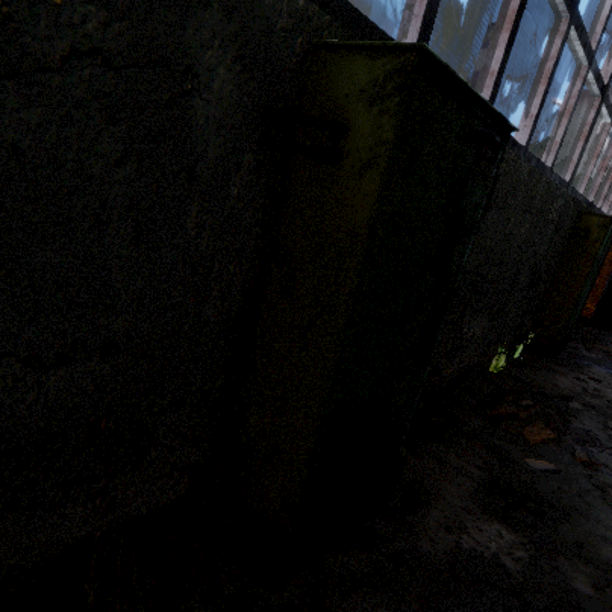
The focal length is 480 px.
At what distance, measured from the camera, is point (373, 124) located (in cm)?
192

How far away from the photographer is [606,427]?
5916 millimetres

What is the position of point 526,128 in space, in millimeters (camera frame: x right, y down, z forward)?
(2065, -1633, 4899)

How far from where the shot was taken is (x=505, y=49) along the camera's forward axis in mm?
3751

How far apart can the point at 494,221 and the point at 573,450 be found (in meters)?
2.46

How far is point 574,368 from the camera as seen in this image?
844 centimetres

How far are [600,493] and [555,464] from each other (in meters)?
0.44

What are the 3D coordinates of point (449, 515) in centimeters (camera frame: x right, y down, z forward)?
(102, 151, 336)

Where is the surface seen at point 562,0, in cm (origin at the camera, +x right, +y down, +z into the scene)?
(209, -246, 439)

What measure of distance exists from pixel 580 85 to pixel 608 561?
16.2ft

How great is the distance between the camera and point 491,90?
150 inches

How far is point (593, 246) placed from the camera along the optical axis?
834 cm

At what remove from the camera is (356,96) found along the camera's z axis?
6.40 feet

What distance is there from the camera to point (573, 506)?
390 cm

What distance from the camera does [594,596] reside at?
2.90 metres
